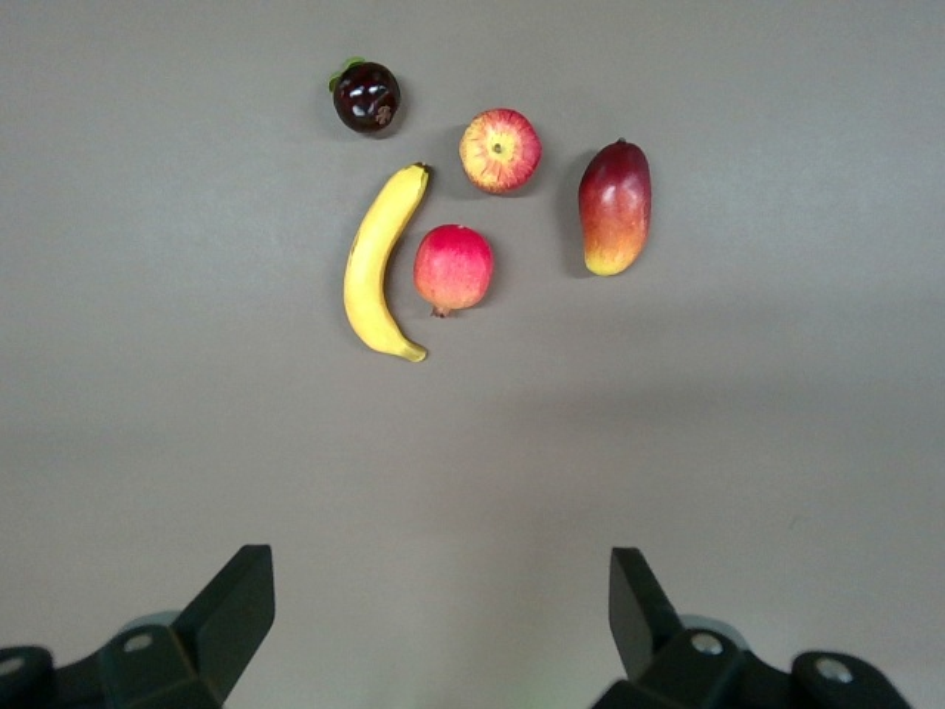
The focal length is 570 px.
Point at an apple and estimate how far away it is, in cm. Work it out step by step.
Pixel: (499, 146)
Edges: (481, 112), (518, 186)
Span in pixels = √((518 − 481)² + (186 − 112)²) = 83 px
Physical span ≈ 7.1 cm
Distance = focal length × physical span ÷ span in pixels = 570 × 7.1 ÷ 83 = 48.8 cm
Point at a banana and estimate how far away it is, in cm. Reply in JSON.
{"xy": [399, 198], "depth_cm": 53.4}
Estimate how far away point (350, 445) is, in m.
0.61
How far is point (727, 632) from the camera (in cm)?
62.9
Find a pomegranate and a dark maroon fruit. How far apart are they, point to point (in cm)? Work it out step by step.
Pomegranate: at (454, 254), depth ≈ 51.3 cm
Dark maroon fruit: at (365, 89), depth ≈ 50.2 cm
Difference in the image plane ≈ 16.4 cm
Depth difference = 51.3 − 50.2 = 1.1 cm
Straight-line distance = √(difference in the image plane² + depth difference²) = √(16.4² + 1.1²) = 16.4 cm
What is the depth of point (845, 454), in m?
0.62
